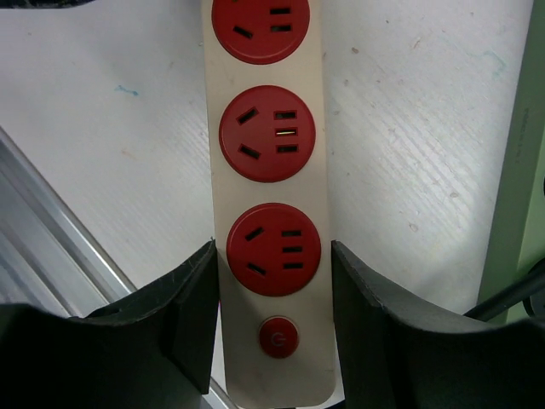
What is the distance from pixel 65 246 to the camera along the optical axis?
21.3 cm

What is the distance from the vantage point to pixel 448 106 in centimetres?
16.2

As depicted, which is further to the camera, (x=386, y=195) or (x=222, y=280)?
(x=386, y=195)

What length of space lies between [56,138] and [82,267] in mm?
83

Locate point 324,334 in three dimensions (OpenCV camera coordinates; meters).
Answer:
(0.018, 0.049, 0.131)

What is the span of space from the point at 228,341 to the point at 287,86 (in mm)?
100

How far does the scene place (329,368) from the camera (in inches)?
5.20

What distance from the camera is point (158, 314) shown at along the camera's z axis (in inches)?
2.76

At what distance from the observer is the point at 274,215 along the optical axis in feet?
0.415

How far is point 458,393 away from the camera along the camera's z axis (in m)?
0.046

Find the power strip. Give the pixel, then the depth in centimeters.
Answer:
(268, 170), 12.5 centimeters

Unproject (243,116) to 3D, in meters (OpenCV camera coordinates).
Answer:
(-0.013, -0.034, 0.123)

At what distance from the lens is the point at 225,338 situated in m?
0.132

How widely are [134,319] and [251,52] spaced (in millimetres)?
98

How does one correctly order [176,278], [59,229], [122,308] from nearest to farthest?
[122,308], [176,278], [59,229]

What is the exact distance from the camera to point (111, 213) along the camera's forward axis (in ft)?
0.674

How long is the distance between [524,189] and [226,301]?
13.1 centimetres

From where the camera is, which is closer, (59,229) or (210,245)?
(210,245)
